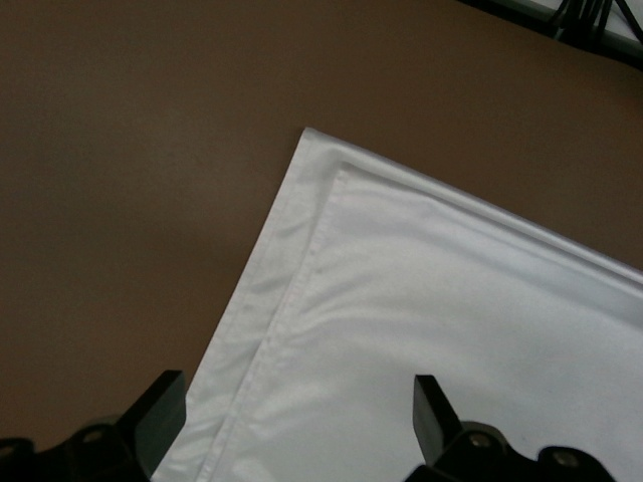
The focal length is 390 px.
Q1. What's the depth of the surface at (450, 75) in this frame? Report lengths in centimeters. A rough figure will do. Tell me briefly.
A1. About 34 centimetres from the camera.

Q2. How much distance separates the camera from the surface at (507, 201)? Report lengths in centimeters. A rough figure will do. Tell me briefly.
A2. Approximately 34 centimetres.

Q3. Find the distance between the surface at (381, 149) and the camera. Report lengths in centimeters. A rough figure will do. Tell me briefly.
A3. About 34 centimetres.

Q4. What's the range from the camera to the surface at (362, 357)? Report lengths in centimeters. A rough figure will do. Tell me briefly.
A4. Looks like 34 centimetres.

